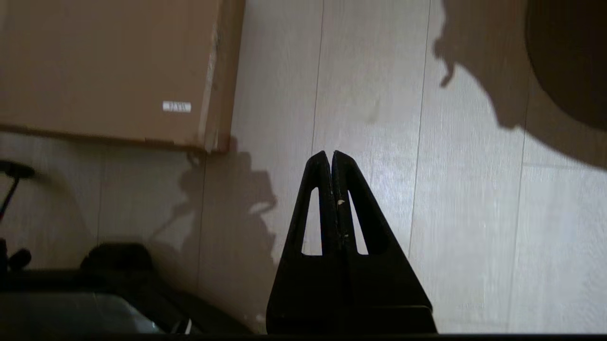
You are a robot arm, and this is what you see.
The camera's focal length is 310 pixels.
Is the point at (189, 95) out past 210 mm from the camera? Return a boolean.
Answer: True
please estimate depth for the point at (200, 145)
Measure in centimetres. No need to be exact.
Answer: Around 46 cm
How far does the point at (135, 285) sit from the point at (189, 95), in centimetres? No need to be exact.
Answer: Around 28 cm
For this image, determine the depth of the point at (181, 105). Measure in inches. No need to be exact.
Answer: Around 18 in
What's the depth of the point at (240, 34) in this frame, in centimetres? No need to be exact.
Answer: Around 61 cm
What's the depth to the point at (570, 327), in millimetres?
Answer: Around 549 mm
